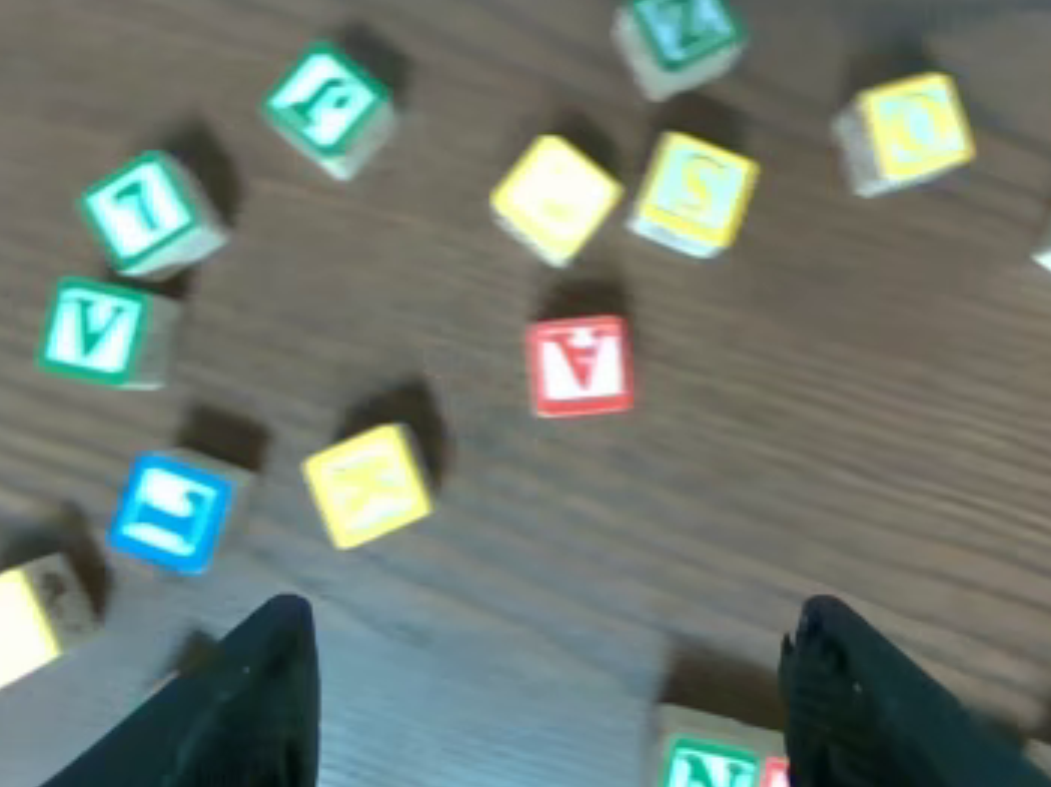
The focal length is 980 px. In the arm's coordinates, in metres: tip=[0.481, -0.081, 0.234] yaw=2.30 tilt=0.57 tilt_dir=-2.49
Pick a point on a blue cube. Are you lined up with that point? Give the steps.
Blue cube: at (181, 506)
Spot straight below the gripper: (507, 487)
Gap right in the picture ≈ -0.101 m
Gap up in the picture ≈ -0.005 m
Picture right, in the arm's axes = (cos(yaw), sin(yaw)) = (cos(2.30), sin(2.30)) = (-0.666, 0.746)
Picture up, in the arm's axes = (-sin(yaw), cos(yaw)) = (-0.746, -0.666)
Move = gap right × picture right + gap up × picture up = -0.101 × (-0.666, 0.746) + (-0.005) × (-0.746, -0.666) = (0.071, -0.072) m
Goal = tip + move = (0.481, -0.081) + (0.071, -0.072) = (0.552, -0.153) m
Length of the move = √(0.071² + (-0.072)²) = 0.101 m
Lined up (within 0.02 m)? 0.101 ≥ 0.02, so no
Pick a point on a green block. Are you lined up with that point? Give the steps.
Green block: at (328, 106)
Spot straight below the gripper: (507, 487)
Gap right in the picture ≈ -0.059 m
Gap up in the picture ≈ 0.121 m
Picture right, in the arm's axes = (cos(yaw), sin(yaw)) = (cos(2.30), sin(2.30)) = (-0.666, 0.746)
Picture up, in the arm's axes = (-sin(yaw), cos(yaw)) = (-0.746, -0.666)
Move = gap right × picture right + gap up × picture up = -0.059 × (-0.666, 0.746) + 0.121 × (-0.746, -0.666) = (-0.051, -0.125) m
Goal = tip + move = (0.481, -0.081) + (-0.051, -0.125) = (0.430, -0.206) m
Length of the move = √((-0.051)² + (-0.125)²) = 0.135 m
Lined up (within 0.02 m)? 0.135 ≥ 0.02, so no
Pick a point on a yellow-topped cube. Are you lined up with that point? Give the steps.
Yellow-topped cube: at (367, 473)
Spot straight below the gripper: (507, 487)
Gap right in the picture ≈ -0.044 m
Gap up in the picture ≈ 0.005 m
Picture right, in the arm's axes = (cos(yaw), sin(yaw)) = (cos(2.30), sin(2.30)) = (-0.666, 0.746)
Picture up, in the arm's axes = (-sin(yaw), cos(yaw)) = (-0.746, -0.666)
Move = gap right × picture right + gap up × picture up = -0.044 × (-0.666, 0.746) + 0.005 × (-0.746, -0.666) = (0.026, -0.036) m
Goal = tip + move = (0.481, -0.081) + (0.026, -0.036) = (0.507, -0.117) m
Length of the move = √(0.026² + (-0.036)²) = 0.044 m
Lined up (within 0.02 m)? 0.044 ≥ 0.02, so no
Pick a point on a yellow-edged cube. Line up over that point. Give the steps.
Yellow-edged cube: at (695, 199)
Spot straight below the gripper: (507, 487)
Gap right in the picture ≈ 0.059 m
Gap up in the picture ≈ 0.093 m
Picture right, in the arm's axes = (cos(yaw), sin(yaw)) = (cos(2.30), sin(2.30)) = (-0.666, 0.746)
Picture up, in the arm's axes = (-sin(yaw), cos(yaw)) = (-0.746, -0.666)
Move = gap right × picture right + gap up × picture up = 0.059 × (-0.666, 0.746) + 0.093 × (-0.746, -0.666) = (-0.109, -0.018) m
Goal = tip + move = (0.481, -0.081) + (-0.109, -0.018) = (0.372, -0.099) m
Length of the move = √((-0.109)² + (-0.018)²) = 0.110 m
Already lined up (within 0.02 m)? 0.110 ≥ 0.02, so no
